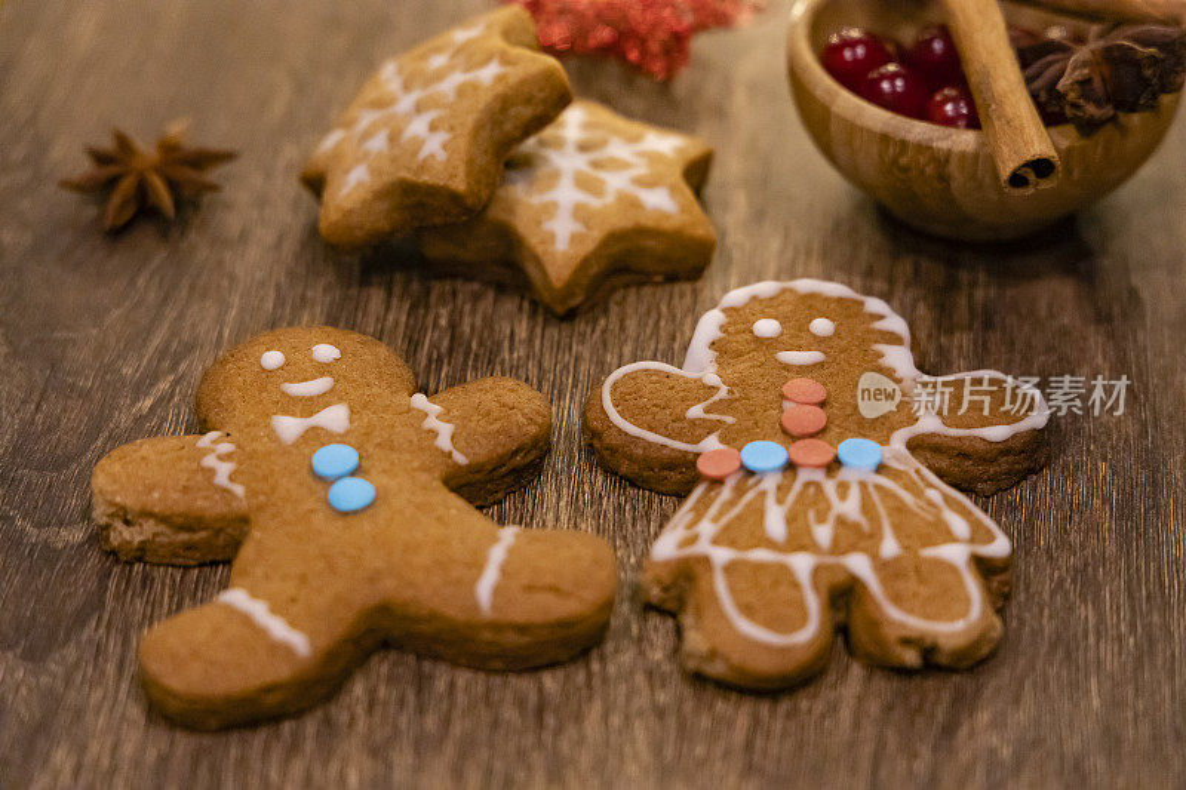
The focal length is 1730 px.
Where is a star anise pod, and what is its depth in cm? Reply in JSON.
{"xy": [147, 174], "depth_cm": 34.5}
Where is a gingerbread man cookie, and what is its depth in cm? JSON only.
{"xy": [346, 526], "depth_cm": 26.6}
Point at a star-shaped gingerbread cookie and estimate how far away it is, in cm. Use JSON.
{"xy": [587, 211], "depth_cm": 31.7}
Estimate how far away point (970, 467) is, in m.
0.283
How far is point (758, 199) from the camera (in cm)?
35.0
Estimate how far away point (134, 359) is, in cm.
31.4
